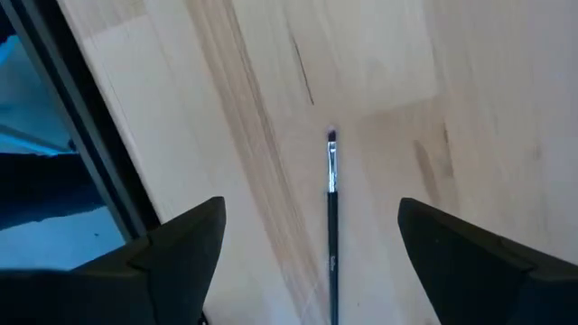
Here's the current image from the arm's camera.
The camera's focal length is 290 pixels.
- Guess how far the surface at (513, 99) is from the lens. Give it in mm. Reply in plain English.
- Close to 157 millimeters.
- Where along the depth axis is the surface at (218, 86), counting from the camera (mm)? Reply in plain English.
- Depth: 171 millimeters.
- Okay, the surface at (118, 135) versus the surface at (243, 308): which one's closer to the camera? Reply in plain English.
- the surface at (118, 135)
- Which is nearer to the camera, would you say: the surface at (68, 91) or the surface at (403, 223)? Reply in plain English.
- That's the surface at (403, 223).
- distance from camera to the surface at (346, 110) (mm)? Reply in plain English.
- 168 millimeters or so.
- What is the distance between the surface at (403, 223) and the surface at (346, 110), measured point to point (mm)? Reply in plain English.
- Roughly 82 millimeters in a straight line.
